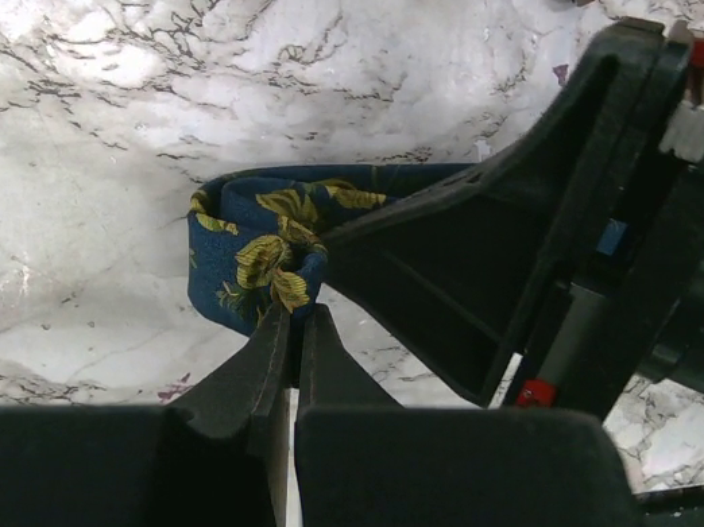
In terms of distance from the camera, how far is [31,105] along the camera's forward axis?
160mm

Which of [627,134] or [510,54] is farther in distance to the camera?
[510,54]

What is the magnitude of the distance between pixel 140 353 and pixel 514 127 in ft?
0.562

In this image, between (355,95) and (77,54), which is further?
(355,95)

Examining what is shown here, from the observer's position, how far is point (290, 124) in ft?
0.616

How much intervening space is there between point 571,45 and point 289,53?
0.118m

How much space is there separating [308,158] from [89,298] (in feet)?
0.302

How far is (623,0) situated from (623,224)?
149 millimetres

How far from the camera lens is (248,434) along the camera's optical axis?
0.212 feet

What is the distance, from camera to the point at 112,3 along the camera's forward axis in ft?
0.525

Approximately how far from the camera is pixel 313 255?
0.478ft

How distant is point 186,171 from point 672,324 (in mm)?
148

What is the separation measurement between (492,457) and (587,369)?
0.099m

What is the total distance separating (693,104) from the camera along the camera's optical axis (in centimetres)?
8.7

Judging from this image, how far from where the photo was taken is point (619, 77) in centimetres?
10.1

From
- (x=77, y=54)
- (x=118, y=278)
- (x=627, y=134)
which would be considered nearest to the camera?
(x=627, y=134)

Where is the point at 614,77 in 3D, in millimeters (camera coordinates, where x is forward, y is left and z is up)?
(102, -50, 36)

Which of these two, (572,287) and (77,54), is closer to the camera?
(572,287)

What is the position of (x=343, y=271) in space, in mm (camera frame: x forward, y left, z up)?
(174, 3, -3)

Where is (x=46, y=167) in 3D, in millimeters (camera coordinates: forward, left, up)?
(165, 99, 31)

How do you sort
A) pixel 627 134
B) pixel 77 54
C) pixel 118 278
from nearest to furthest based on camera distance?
pixel 627 134
pixel 77 54
pixel 118 278

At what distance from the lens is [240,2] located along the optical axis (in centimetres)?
17.2

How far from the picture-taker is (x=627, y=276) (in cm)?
10.8
